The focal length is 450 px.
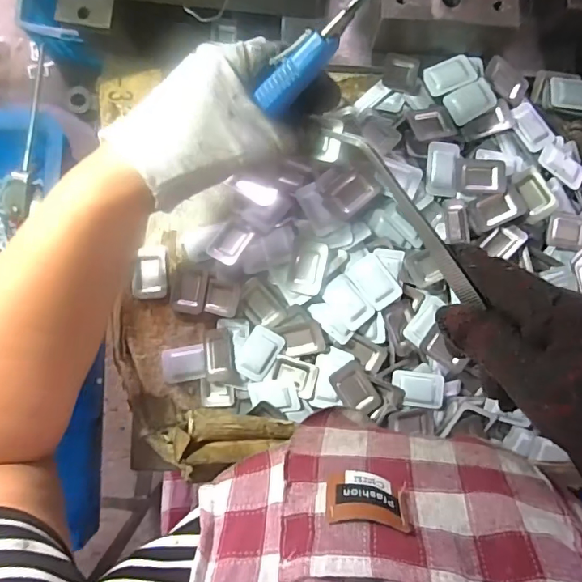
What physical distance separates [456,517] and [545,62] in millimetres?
352

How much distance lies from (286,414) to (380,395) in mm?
74

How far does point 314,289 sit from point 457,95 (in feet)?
0.63

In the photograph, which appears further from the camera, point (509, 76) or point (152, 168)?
point (509, 76)

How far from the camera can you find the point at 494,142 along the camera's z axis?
1.150 ft

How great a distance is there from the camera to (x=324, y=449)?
28.6cm

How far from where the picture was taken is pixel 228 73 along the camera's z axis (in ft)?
0.80

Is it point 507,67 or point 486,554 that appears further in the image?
point 507,67

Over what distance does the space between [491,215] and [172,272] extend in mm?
253

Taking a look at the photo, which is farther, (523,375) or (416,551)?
(523,375)

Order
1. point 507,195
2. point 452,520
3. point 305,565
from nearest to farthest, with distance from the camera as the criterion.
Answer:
point 305,565, point 452,520, point 507,195

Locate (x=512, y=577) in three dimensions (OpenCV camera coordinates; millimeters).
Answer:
(105, 134, 209)

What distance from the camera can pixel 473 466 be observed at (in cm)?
27.3

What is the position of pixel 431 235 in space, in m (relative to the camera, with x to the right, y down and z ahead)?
(0.088, -0.035, 0.273)

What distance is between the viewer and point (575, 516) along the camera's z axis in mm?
251

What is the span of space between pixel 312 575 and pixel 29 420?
7.25 inches

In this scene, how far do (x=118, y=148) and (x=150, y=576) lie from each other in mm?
211

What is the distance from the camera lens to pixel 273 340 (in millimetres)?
348

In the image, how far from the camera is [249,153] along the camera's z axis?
0.820 feet

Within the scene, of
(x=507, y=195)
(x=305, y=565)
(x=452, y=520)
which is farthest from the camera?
(x=507, y=195)

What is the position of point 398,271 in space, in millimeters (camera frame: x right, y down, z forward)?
(84, -16, 340)

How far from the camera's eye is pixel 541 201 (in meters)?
0.33

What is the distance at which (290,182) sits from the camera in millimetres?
354
